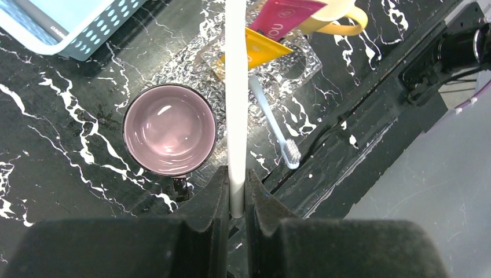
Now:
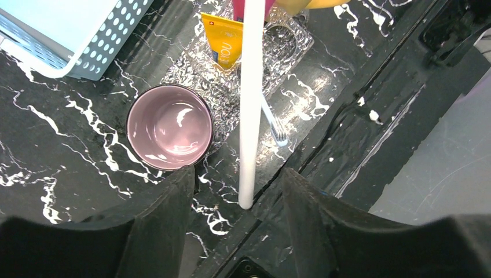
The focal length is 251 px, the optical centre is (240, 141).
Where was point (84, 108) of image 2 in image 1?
[62, 89]
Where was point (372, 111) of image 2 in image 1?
[352, 135]
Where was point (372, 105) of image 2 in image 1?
[352, 130]
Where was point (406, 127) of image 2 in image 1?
[377, 154]
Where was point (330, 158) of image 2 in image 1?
[310, 175]
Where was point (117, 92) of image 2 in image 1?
[105, 78]
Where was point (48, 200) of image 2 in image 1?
[0, 188]
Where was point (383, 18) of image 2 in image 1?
[373, 53]
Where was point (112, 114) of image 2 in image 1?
[94, 101]
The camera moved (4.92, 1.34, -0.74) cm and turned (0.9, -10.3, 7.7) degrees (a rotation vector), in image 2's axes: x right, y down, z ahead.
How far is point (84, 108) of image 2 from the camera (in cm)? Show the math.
In image 1: (62, 89)
Lens distortion: small
With the camera's turn undone = (62, 89) rotated by (-0.9, 10.3, -7.7) degrees = (119, 117)
Parallax in x = 119 - 84 = 35 px
Pixels from centre = 119 - 240 = -121 px
Depth = (focal length * move right - pixels from centre * move ahead) / parallax = (251 * 4.92 - (-121) * (-0.74)) / 35 = (1234.92 - 89.54) / 35 = 1145.38 / 35 = 32.7 cm
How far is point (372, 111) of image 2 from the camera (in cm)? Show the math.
In image 1: (352, 135)
Lens distortion: small
With the camera's turn undone = (352, 135) rotated by (-0.9, 10.3, -7.7) degrees = (409, 119)
Parallax in x = 409 - 372 = 37 px
Pixels from centre = 409 - 240 = 169 px
Depth = (focal length * move right - pixels from centre * move ahead) / parallax = (251 * 4.92 - 169 * (-0.74)) / 37 = (1234.92 - (-125.06)) / 37 = 1359.98 / 37 = 36.8 cm
